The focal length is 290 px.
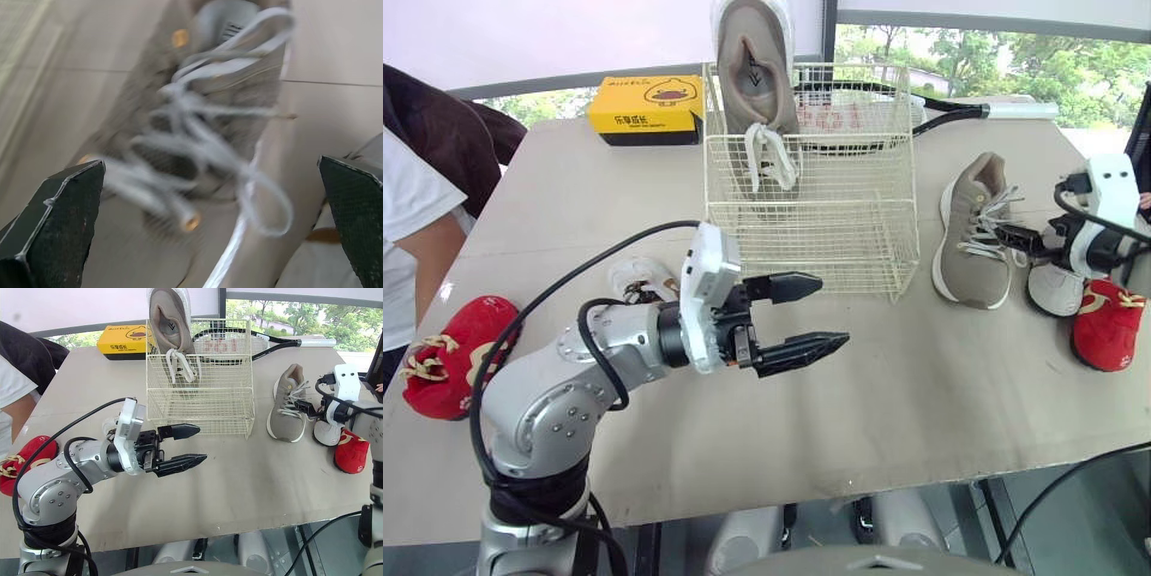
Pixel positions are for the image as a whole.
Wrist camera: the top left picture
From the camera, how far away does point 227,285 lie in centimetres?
16.6

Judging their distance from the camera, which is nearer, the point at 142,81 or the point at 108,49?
the point at 142,81

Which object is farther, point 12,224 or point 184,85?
point 184,85

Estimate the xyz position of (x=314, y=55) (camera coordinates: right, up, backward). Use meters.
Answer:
(0.099, 0.071, -0.233)

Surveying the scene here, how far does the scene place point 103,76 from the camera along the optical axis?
235mm

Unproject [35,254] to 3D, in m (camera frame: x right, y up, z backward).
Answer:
(-0.032, -0.023, -0.058)

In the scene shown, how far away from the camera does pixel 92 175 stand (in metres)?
0.090

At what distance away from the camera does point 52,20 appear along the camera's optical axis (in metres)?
0.259

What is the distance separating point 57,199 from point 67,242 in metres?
0.011

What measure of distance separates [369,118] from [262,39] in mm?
120

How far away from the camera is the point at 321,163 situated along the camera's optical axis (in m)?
0.103

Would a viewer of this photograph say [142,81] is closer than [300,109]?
Yes

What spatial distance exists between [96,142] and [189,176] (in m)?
0.052

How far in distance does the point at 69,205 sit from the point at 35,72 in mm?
204

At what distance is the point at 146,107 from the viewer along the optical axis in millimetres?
137

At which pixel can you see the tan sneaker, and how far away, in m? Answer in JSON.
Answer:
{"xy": [238, 84], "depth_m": 0.140}

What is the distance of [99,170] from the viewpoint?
0.096 metres

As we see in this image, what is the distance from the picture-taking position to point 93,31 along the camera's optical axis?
0.255 m
